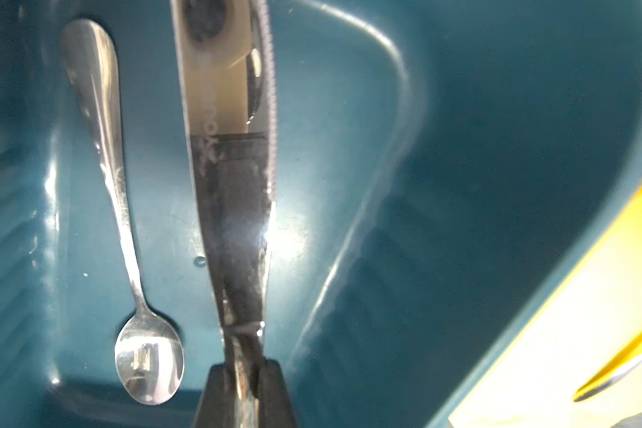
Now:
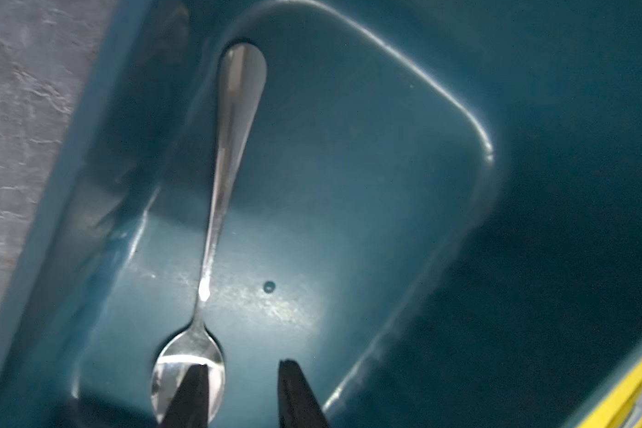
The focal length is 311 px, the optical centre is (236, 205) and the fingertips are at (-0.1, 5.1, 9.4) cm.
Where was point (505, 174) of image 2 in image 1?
[426, 87]
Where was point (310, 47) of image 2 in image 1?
out of view
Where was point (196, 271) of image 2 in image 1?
[124, 262]
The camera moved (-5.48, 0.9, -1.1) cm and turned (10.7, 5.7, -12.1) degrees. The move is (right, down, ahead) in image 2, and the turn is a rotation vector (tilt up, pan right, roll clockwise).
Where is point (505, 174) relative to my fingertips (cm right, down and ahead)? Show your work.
Match in image 1: (426, 87)
Lens distortion: small
Without the rotation = (426, 87) rotated by (-10.7, -5.7, 12.1) degrees = (392, 189)
Parallax in x = 392 - 505 = -113 px
Pixels from centre = 392 - 236 = 156 px
Depth = (focal length * move right - pixels from centre * move ahead) / parallax = (311 * (-5.48) - 156 * (-1.1)) / (-113) = (-1704.28 - (-171.6)) / (-113) = -1532.68 / (-113) = 13.6 cm
Right of the camera = (x - centre x) * depth / focal length = (505 - 236) * 13.6 / 311 = 11.8 cm
Down from the camera = (y - centre y) * depth / focal length = (174 - 205) * 13.6 / 311 = -1.4 cm
Offset = (right, down, depth) - fingertips = (11.8, -1.4, 13.6) - (-0.1, 5.1, 9.4) = (11.9, -6.5, 4.2) cm
If I closed now, would that point be between the fingertips? no
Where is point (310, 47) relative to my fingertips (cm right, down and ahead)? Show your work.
Match in image 1: out of view, so can't triangulate
Depth ≈ 12.0 cm
Right of the camera ≈ 2.8 cm
Down from the camera ≈ -5.7 cm
Offset = (right, down, depth) - fingertips = (2.8, -5.7, 12.0) - (-0.1, 5.1, 9.4) = (2.9, -10.8, 2.6) cm
If I closed now, would that point be between the fingertips? no
